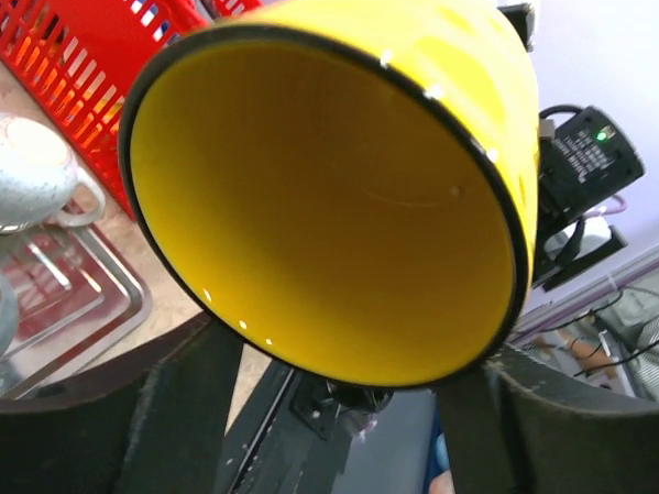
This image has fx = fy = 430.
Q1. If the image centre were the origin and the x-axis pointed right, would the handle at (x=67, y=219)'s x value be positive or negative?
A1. Negative.

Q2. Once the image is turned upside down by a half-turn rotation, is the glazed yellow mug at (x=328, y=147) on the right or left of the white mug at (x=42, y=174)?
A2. Left.

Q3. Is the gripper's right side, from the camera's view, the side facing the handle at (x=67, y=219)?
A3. No.

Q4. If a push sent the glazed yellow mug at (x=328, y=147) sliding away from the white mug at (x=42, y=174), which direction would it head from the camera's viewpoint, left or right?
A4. Right.

